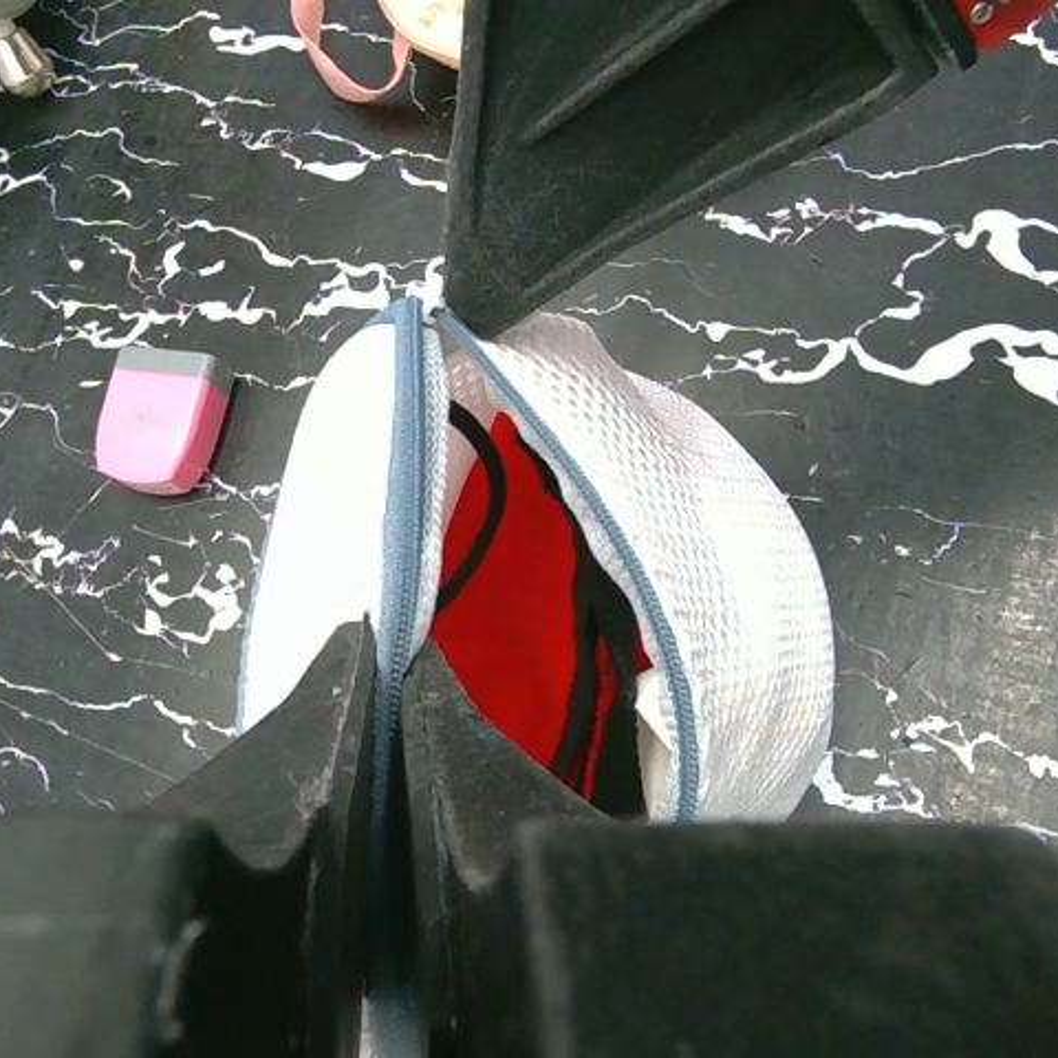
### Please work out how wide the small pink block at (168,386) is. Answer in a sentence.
The true width of the small pink block at (168,386) is 4.6 centimetres.

